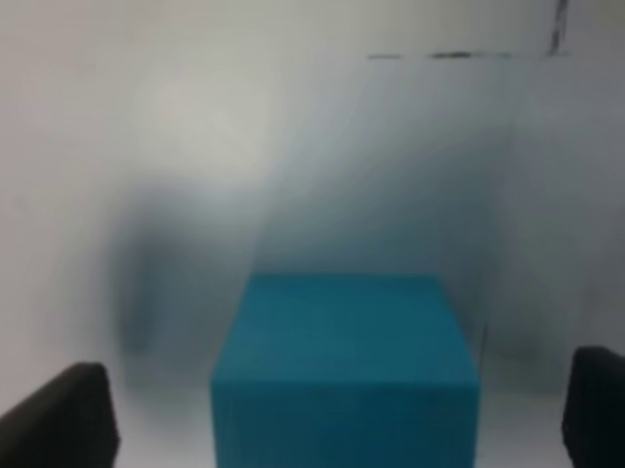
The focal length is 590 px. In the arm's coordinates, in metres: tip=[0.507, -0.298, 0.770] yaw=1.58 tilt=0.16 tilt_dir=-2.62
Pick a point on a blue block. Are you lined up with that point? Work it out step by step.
Blue block: pixel (346, 370)
Going straight down, the gripper lands at: (326, 382)
Error right in the image: about 0.003 m
Error up in the image: about 0.015 m
Image right, in the arm's axes = (cos(yaw), sin(yaw)) = (cos(1.58), sin(1.58)) = (-0.009, 1.000)
Image up, in the arm's axes = (-sin(yaw), cos(yaw)) = (-1.000, -0.009)
Move = error right * image right + error up * image up = 0.003 * (-0.009, 1.000) + 0.015 * (-1.000, -0.009) = (-0.015, 0.003) m
Target = tip + move = (0.507, -0.298) + (-0.015, 0.003) = (0.492, -0.295) m
Length of the move = sqrt((-0.015)^2 + 0.003^2) = 0.015 m
Lined up (within 0.02 m)? 0.015 < 0.02, so yes
